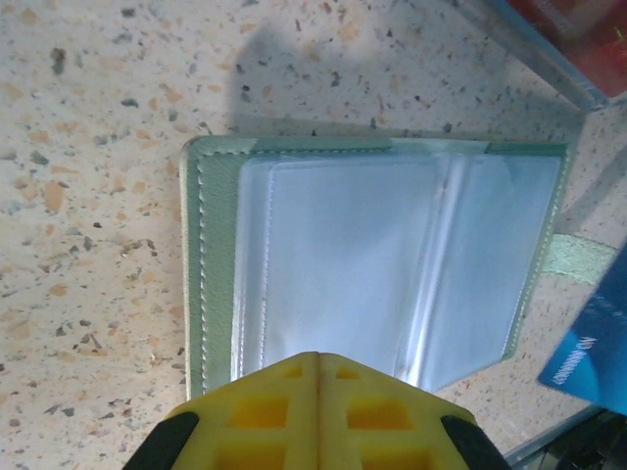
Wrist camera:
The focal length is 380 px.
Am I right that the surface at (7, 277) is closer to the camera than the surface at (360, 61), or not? yes
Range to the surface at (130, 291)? 9 cm
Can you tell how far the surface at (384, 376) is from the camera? 8 cm
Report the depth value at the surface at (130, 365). 9 cm
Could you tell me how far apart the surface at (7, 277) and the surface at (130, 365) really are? 3 cm
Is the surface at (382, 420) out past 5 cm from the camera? yes
